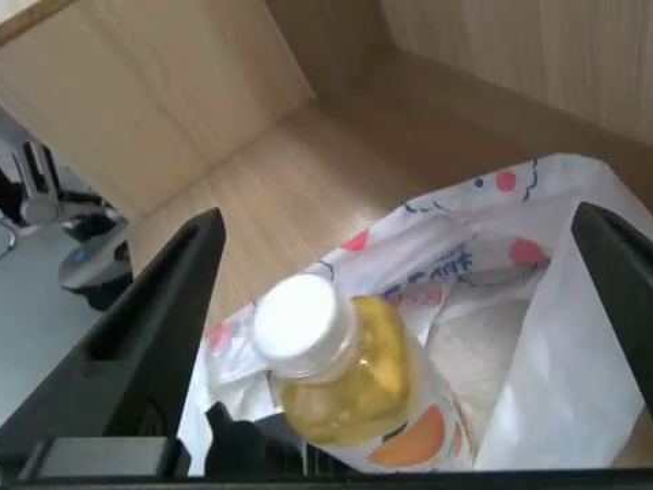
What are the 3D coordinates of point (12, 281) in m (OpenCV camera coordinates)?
(-1.512, 0.175, 2.281)

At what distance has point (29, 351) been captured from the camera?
6.032 ft

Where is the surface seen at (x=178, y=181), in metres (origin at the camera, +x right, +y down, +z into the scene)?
(-0.206, -0.089, 0.648)

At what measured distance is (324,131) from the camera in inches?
23.16

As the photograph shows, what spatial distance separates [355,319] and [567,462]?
131 mm

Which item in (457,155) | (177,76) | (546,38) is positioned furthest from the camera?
(177,76)

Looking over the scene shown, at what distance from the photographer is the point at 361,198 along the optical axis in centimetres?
47.0

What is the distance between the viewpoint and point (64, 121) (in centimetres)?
55.9

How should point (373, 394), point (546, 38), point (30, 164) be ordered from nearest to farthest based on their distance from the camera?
point (373, 394), point (546, 38), point (30, 164)

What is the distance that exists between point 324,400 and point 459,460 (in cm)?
11.5

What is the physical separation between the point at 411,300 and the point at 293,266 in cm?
14.4

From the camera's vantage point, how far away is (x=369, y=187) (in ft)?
1.561

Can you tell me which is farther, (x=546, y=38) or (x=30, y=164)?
(x=30, y=164)

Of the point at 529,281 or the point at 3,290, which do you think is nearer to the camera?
the point at 529,281

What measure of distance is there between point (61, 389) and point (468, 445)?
0.804 ft

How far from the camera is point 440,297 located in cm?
34.2

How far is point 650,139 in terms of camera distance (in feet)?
1.136

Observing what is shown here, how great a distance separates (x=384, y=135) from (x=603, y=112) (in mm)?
231

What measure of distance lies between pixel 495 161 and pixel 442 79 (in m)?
0.178

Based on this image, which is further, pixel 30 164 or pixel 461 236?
pixel 30 164

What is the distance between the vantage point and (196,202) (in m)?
0.616

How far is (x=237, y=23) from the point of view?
1.849ft

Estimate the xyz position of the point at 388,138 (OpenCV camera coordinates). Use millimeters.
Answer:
(73, -124, 517)
